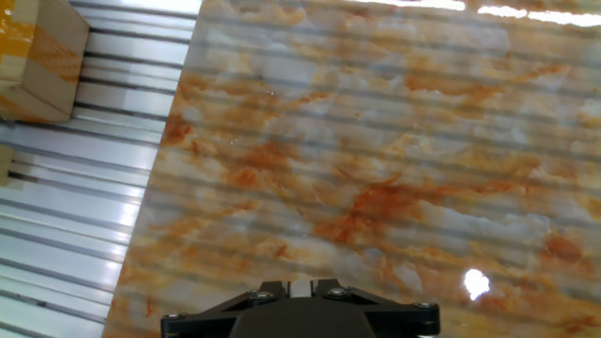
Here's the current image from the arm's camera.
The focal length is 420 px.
camera depth of the spot at pixel x=561, y=186 (cm)	51.0
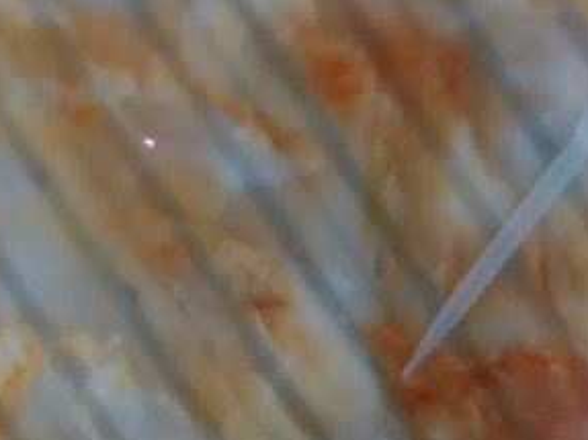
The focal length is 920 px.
camera depth of the spot at pixel x=416, y=215 (cm)	41.9
